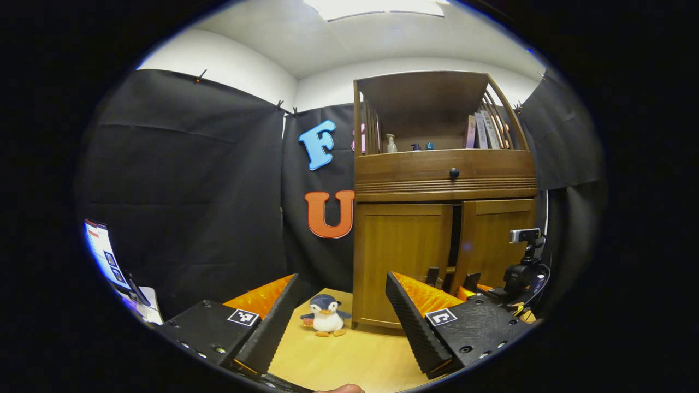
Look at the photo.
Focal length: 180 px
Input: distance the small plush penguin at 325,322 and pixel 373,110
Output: 40.9 inches
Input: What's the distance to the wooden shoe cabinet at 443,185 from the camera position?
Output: 15.5 inches
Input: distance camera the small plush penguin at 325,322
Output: 18.0 inches
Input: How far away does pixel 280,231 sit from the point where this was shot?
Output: 36.5 inches
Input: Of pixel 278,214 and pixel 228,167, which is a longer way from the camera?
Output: pixel 278,214
